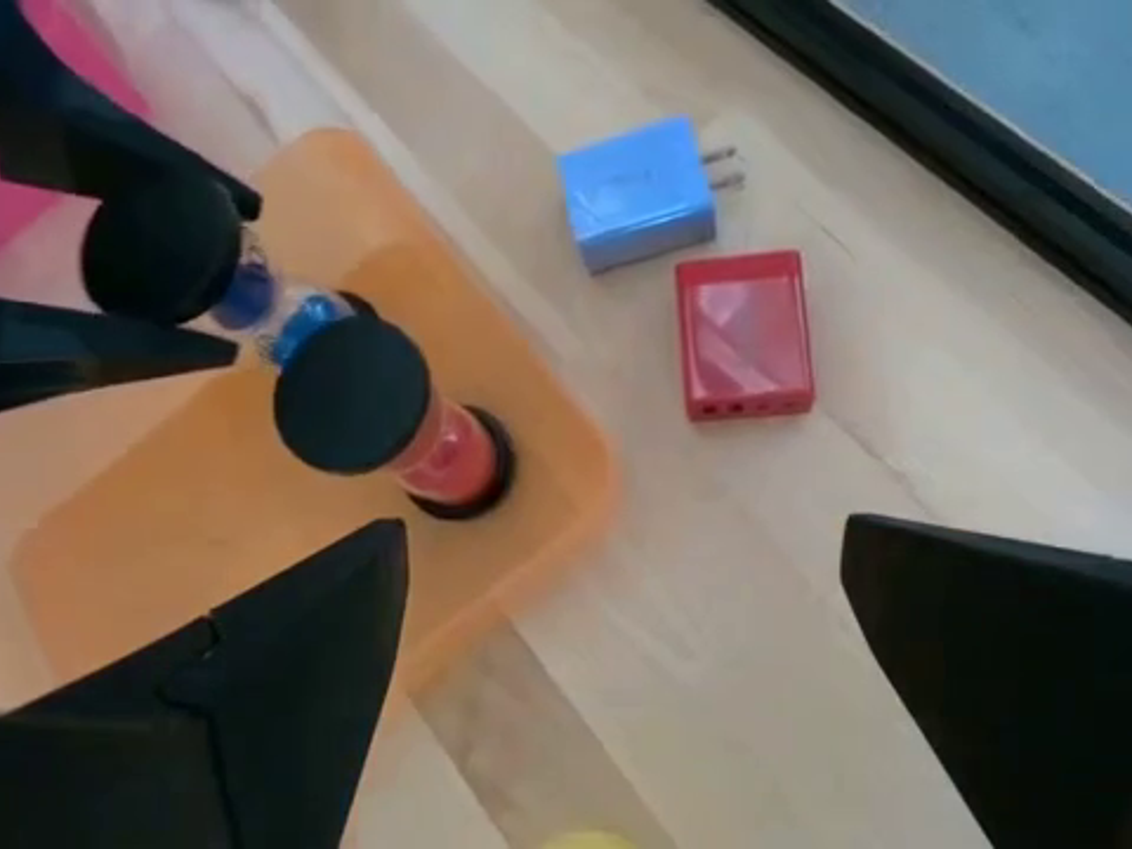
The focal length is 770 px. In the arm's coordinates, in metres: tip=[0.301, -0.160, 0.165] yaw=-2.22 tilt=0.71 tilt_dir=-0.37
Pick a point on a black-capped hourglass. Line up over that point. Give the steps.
Black-capped hourglass: at (208, 267)
Where the gripper would land: (702, 625)
Offset right in the image ≈ -0.115 m
Offset up in the image ≈ 0.084 m
Image right, in the arm's axes = (cos(yaw), sin(yaw)) = (cos(-2.22), sin(-2.22)) = (-0.605, -0.797)
Image up, in the arm's axes = (-sin(yaw), cos(yaw)) = (0.797, -0.605)
Move = offset right × image right + offset up × image up = -0.115 × (-0.605, -0.797) + 0.084 × (0.797, -0.605) = (0.137, 0.041) m
Goal = tip + move = (0.301, -0.160) + (0.137, 0.041) = (0.438, -0.119) m
Length of the move = √(0.137² + 0.041²) = 0.143 m
Already lined up (within 0.02 m)? 0.143 ≥ 0.02, so no
